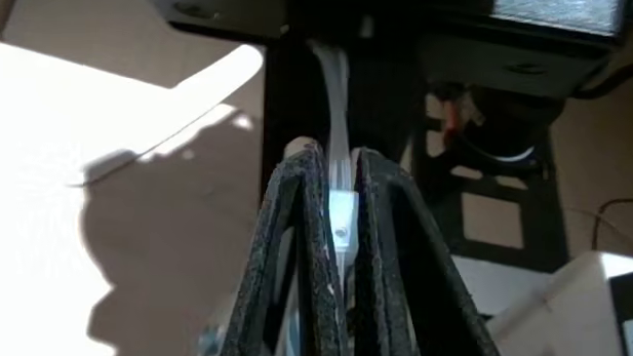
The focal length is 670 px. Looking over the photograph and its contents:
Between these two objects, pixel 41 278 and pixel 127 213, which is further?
pixel 127 213

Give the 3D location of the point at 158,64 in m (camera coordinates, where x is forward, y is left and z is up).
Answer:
(1.474, 0.351, 0.251)

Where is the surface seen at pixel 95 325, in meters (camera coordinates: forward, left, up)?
(0.325, 0.109, -0.074)

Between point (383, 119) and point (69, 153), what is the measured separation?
0.271 m

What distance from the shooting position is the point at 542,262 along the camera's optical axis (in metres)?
0.619

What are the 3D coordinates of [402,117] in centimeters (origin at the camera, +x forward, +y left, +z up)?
(15.3, -1.9, 1.4)

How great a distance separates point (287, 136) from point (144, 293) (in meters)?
0.223

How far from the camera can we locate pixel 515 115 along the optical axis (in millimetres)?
617

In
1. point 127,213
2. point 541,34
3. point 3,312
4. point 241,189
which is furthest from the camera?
point 241,189

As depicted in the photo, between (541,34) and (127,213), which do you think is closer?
(541,34)

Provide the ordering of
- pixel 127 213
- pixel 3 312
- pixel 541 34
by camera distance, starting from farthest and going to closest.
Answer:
pixel 127 213, pixel 3 312, pixel 541 34

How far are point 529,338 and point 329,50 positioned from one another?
29.7 centimetres

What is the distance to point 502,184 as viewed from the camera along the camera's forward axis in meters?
0.667

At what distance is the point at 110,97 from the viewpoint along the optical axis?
0.402 m

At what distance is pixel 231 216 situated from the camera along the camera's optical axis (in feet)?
1.263

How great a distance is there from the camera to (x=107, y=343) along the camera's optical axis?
32.2cm

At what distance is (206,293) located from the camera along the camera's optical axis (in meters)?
0.354

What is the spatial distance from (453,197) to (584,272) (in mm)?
290

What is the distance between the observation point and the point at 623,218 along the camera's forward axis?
5.235ft

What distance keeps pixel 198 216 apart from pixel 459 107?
0.366m

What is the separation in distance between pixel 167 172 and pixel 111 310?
0.091 m

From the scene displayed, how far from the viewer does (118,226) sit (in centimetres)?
35.8
